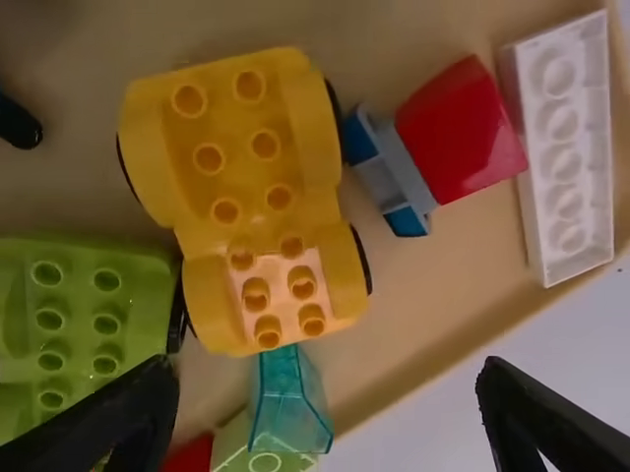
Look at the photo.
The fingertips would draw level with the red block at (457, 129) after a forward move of 4.8 cm.
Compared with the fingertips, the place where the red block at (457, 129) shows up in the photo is higher.
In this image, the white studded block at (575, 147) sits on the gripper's right.
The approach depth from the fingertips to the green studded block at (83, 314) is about 2.8 cm.
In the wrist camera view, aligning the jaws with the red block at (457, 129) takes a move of 4.0 cm to the right and 5.2 cm up.
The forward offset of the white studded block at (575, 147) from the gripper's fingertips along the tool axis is 6.6 cm.
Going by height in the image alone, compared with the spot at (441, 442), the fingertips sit higher.
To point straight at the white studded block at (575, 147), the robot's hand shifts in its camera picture up.
